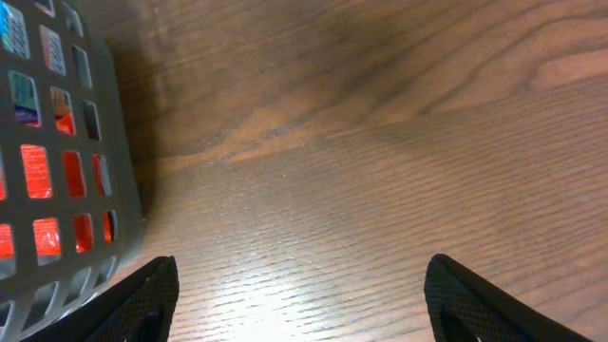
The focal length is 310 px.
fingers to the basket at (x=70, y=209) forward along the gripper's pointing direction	0.06 metres
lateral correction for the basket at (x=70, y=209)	Left
